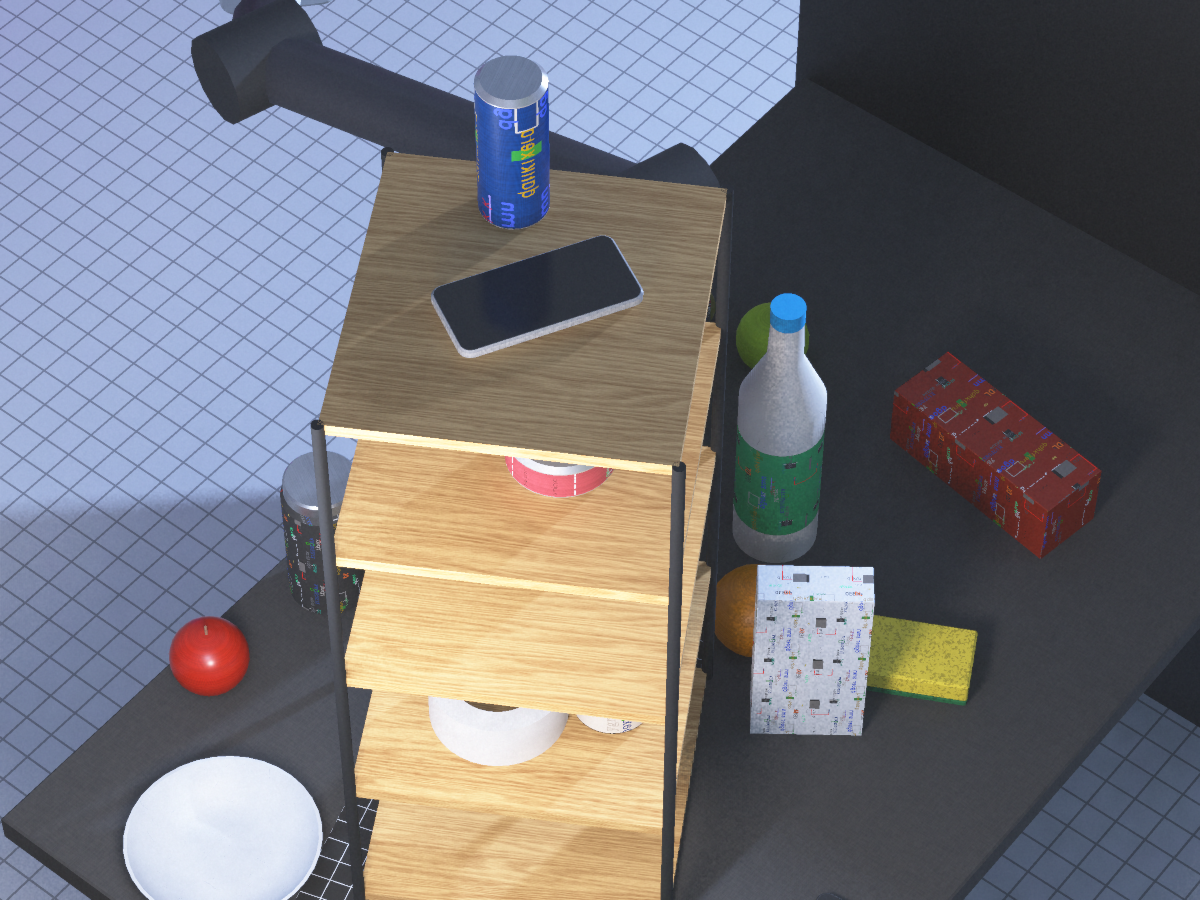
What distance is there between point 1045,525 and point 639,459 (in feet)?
2.552

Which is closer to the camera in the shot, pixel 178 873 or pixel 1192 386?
pixel 178 873

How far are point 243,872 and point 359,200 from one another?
1.499m

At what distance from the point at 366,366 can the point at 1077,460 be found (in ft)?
2.892

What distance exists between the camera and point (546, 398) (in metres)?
2.609

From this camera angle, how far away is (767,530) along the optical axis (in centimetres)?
325.8

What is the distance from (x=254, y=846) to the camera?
3.096 meters

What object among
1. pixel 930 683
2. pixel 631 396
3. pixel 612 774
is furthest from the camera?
pixel 930 683

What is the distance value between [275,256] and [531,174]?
5.700 feet

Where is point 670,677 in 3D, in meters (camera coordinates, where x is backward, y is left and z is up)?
(-2.755, -0.053, -0.170)

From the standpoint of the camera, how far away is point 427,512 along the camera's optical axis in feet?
8.978

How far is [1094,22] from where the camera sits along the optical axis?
3.353 metres

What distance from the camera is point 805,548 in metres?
3.294

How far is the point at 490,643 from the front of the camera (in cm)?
284.8

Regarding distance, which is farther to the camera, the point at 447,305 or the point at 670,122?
the point at 670,122

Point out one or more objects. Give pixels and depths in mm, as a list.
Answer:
- box (811, 649): 3079 mm
- phone (536, 296): 2659 mm

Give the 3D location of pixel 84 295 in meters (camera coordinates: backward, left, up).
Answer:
(-4.332, 0.605, 0.181)

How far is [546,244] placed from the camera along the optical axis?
2.703m
